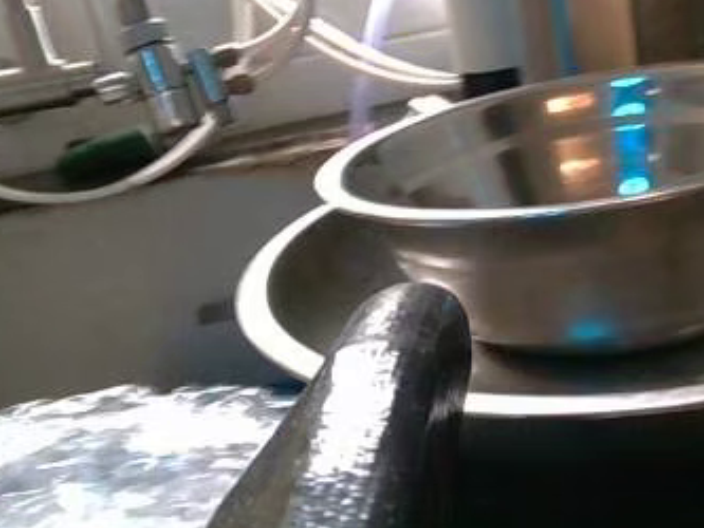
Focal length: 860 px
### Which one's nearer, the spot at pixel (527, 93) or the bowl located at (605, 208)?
The bowl located at (605, 208) is the nearer one.

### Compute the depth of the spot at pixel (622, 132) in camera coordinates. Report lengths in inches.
Close to 9.4 in.

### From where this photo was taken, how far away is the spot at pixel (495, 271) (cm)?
The depth is 17.8 cm.

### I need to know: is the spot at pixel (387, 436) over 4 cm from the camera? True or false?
True.

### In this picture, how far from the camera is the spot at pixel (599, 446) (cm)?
It's 14.1 cm away.

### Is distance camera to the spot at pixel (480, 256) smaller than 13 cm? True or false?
False.

